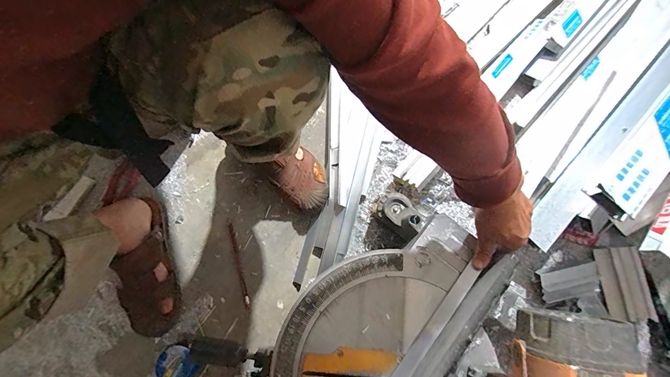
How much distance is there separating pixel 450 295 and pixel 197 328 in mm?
466

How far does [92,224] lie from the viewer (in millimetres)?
472

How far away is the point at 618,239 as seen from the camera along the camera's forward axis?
0.627 m

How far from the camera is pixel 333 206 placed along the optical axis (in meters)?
0.635

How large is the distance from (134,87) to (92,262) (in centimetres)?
30.6

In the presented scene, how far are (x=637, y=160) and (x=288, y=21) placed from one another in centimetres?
50.1

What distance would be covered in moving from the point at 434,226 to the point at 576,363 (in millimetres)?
255

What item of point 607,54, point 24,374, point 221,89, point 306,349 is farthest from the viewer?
point 607,54

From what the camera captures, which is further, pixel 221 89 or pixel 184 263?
pixel 184 263

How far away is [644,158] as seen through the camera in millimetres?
429

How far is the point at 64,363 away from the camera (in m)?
0.593

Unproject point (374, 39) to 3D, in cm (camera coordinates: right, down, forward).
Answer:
(2.7, -10.0, 21.3)

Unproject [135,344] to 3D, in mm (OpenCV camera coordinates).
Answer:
(-381, 298, 601)

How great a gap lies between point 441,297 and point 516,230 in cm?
14.7

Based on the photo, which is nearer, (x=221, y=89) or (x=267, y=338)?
(x=221, y=89)

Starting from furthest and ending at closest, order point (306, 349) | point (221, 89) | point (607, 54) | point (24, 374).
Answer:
point (607, 54) > point (24, 374) > point (306, 349) > point (221, 89)

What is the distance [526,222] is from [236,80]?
42.6cm

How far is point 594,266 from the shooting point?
58.2 centimetres

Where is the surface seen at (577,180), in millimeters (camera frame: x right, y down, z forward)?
(449, -15, 584)

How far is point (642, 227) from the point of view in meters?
0.596

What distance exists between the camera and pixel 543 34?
676mm

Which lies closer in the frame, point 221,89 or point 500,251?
point 221,89

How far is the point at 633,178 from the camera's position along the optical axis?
0.425 metres
